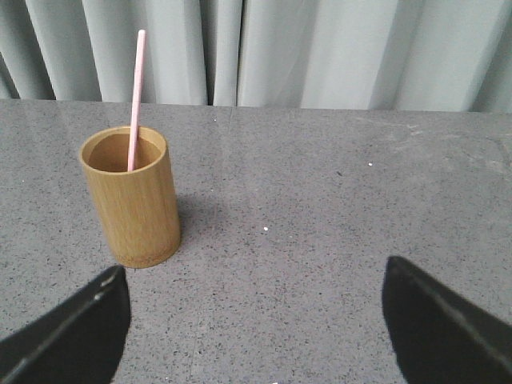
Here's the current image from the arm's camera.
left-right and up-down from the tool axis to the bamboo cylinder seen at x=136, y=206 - left: 4.4 in; down: 3.0 in
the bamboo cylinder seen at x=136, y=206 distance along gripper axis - 9.1 in
